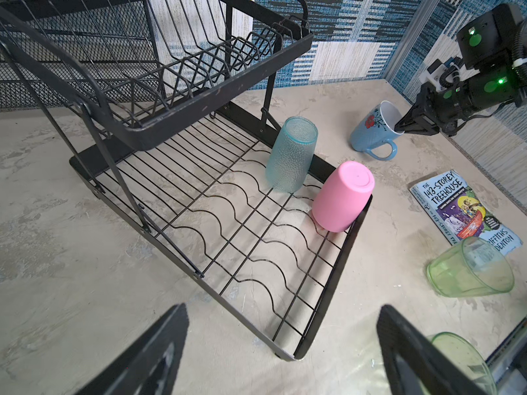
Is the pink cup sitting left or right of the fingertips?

Right.

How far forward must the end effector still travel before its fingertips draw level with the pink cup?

~9.2 inches.

